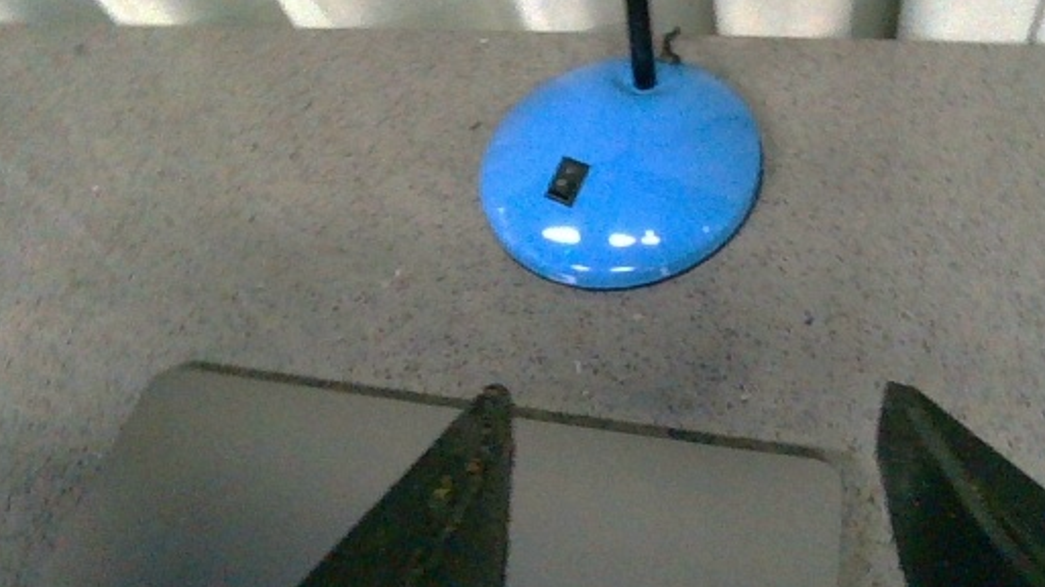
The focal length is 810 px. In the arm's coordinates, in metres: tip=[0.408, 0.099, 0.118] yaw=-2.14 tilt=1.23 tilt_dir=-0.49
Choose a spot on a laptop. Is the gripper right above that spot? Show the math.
Laptop: at (654, 547)
Going straight down, the gripper lands: below the picture
Offset right in the picture ≈ -0.035 m
Offset up in the picture ≈ 0.050 m
Picture right, in the arm's axes = (cos(yaw), sin(yaw)) = (cos(-2.14), sin(-2.14)) = (-0.539, -0.842)
Picture up, in the arm's axes = (-sin(yaw), cos(yaw)) = (0.842, -0.539)
Move = offset right * picture right + offset up * picture up = -0.035 * (-0.539, -0.842) + 0.050 * (0.842, -0.539) = (0.061, 0.003) m
Goal = tip + move = (0.408, 0.099) + (0.061, 0.003) = (0.469, 0.102) m
Distance to move = sqrt(0.061^2 + 0.003^2) = 0.061 m
Lined up (within 0.02 m)? 0.061 >= 0.02, so no
